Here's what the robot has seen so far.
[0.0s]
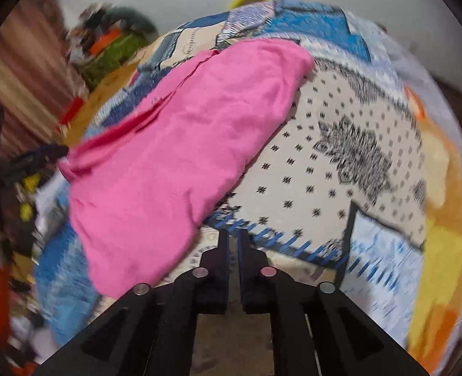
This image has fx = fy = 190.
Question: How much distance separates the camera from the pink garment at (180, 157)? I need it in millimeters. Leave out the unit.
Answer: 157

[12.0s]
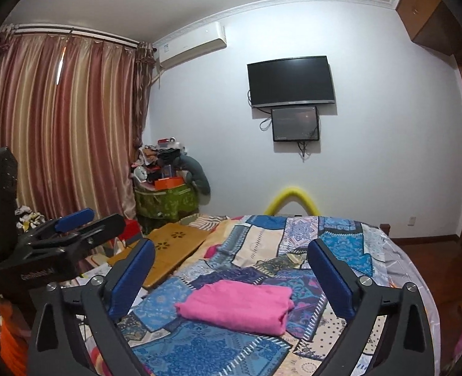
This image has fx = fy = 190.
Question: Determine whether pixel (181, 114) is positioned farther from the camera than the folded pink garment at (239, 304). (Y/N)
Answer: Y

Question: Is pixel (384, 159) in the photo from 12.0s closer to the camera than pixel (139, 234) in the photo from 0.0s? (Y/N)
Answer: N

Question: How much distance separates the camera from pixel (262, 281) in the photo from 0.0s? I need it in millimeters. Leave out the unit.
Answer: 72

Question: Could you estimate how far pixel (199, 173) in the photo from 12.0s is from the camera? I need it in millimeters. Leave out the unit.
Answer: 1867

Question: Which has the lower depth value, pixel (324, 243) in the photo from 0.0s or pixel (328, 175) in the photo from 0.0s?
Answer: pixel (324, 243) in the photo from 0.0s

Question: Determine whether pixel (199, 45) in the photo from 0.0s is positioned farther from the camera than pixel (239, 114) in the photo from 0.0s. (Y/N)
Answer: Y

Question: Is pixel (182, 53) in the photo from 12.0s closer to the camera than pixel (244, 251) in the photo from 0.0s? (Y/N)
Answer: N

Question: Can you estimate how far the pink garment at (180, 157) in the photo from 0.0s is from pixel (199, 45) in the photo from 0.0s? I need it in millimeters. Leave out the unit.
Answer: 512

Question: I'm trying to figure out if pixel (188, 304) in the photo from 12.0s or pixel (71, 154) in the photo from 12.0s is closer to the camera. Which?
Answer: pixel (188, 304) in the photo from 12.0s

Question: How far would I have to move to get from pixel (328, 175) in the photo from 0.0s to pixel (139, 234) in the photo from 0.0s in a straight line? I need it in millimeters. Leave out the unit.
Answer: 156

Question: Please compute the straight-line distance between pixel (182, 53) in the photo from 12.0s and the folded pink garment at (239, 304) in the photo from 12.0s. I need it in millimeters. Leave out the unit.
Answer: 2263

